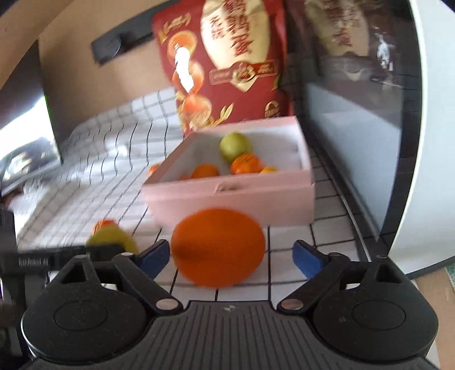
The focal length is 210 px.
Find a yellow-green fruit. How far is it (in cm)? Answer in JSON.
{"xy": [234, 144], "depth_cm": 33.4}
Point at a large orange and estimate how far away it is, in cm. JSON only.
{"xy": [217, 246], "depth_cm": 15.0}
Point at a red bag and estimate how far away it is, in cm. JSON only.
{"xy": [223, 50], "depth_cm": 30.7}
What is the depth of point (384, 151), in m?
0.110
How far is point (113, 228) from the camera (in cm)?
20.1
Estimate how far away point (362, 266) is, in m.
0.074
